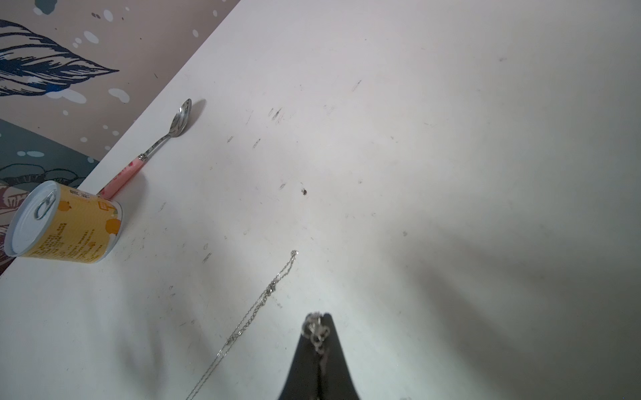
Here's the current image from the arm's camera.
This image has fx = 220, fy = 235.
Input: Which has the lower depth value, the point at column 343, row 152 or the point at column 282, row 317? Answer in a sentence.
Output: Of the point at column 343, row 152 and the point at column 282, row 317, the one in front from the camera's view is the point at column 282, row 317.
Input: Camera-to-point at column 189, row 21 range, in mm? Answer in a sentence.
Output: The point at column 189, row 21 appears at a camera distance of 390 millimetres.
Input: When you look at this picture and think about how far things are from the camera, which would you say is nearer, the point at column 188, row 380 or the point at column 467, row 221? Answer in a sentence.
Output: Measured from the camera, the closer of the point at column 188, row 380 and the point at column 467, row 221 is the point at column 467, row 221.
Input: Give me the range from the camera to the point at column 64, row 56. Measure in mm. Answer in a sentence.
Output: The distance from the camera to the point at column 64, row 56 is 316 millimetres.
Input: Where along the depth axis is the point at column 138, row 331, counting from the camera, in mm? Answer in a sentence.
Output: Along the camera's viewing axis, the point at column 138, row 331 is 211 millimetres out.
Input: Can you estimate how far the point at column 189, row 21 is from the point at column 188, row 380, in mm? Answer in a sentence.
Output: Measured point to point, the point at column 188, row 380 and the point at column 189, row 21 are 487 millimetres apart.
